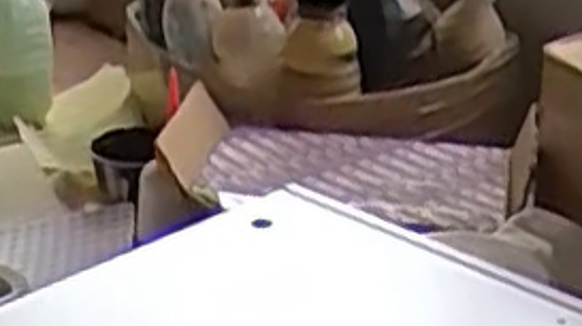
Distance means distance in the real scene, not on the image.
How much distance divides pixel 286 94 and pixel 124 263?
0.728 ft

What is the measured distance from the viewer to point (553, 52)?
0.81m

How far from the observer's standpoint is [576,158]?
79.4 centimetres

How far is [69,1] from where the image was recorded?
1229 mm

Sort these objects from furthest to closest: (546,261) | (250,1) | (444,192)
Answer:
(250,1), (444,192), (546,261)

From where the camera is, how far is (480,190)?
840 mm

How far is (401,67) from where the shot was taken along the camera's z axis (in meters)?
0.96

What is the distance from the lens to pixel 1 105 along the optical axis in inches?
43.21

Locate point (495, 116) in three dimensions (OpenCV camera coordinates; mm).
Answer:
(165, -38, 1003)

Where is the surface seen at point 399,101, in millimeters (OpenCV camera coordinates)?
(82, -47, 946)

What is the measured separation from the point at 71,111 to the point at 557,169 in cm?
45.3

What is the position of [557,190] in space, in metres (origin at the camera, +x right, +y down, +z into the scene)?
(0.175, 0.018, 0.815)

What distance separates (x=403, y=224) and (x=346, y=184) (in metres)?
0.07

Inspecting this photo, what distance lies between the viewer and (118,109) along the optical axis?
1079mm

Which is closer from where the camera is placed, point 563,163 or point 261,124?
point 563,163

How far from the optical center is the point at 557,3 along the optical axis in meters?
1.01

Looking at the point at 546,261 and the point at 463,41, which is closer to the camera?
the point at 546,261

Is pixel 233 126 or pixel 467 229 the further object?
pixel 233 126

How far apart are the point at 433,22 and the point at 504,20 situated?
81 mm

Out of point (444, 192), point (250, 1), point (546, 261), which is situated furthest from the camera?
point (250, 1)

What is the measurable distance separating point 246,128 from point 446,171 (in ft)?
0.50

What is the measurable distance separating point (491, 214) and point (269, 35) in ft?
0.86

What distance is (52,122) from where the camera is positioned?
108.3cm
